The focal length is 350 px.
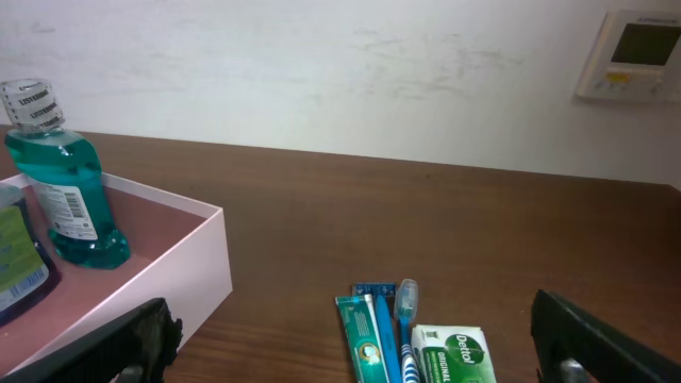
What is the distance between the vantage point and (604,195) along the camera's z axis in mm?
568

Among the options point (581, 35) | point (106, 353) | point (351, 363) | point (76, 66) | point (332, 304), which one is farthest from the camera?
point (76, 66)

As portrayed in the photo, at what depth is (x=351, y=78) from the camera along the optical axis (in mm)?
574

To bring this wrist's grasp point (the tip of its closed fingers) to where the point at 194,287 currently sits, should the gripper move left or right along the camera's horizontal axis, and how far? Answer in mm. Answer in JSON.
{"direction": "left", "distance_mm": 109}

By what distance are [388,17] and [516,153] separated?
1.076ft

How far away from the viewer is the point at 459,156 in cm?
63.0

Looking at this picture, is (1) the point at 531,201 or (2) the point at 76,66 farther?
(2) the point at 76,66

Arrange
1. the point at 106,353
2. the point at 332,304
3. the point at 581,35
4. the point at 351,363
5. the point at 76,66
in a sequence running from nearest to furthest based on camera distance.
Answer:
the point at 106,353 → the point at 351,363 → the point at 332,304 → the point at 581,35 → the point at 76,66

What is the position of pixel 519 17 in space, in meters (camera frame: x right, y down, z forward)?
(0.274, -0.260, 0.514)

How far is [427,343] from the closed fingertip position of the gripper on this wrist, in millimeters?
191

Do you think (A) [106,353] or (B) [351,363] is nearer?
(A) [106,353]

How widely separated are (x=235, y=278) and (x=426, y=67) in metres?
0.43

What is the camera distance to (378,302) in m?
0.30

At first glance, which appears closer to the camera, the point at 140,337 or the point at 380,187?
the point at 140,337

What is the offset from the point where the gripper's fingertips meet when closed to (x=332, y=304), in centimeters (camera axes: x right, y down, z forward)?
(-0.4, 7.2, 22.6)

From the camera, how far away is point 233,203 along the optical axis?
18.27 inches

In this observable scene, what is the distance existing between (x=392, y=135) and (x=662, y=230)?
41.6 cm

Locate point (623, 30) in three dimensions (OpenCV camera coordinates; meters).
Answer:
(0.424, -0.238, 0.508)

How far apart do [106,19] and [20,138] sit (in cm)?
39.3

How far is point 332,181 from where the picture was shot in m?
0.54

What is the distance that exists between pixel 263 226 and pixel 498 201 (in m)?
0.35

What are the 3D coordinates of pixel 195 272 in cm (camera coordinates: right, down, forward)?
(-10.8, 6.3, 26.1)

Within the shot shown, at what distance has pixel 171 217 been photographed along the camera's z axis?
31.5cm

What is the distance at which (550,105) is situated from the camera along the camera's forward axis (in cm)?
57.4

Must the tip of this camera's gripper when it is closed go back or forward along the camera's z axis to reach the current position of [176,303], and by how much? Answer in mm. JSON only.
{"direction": "forward", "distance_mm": 151}

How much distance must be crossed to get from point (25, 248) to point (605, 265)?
57.2 cm

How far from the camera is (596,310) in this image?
1.106 feet
